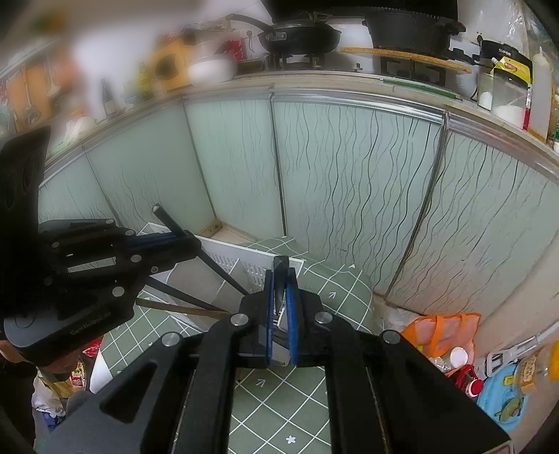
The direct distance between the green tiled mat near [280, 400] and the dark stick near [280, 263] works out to 0.277 m.
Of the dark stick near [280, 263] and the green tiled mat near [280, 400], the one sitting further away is the green tiled mat.
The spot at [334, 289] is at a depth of 0.394 m.
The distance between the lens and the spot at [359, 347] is 0.063 m.
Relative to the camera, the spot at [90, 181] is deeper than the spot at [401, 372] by 0.499 m.
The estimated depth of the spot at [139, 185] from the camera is 0.734 m.
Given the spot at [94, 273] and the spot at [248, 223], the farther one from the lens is the spot at [248, 223].
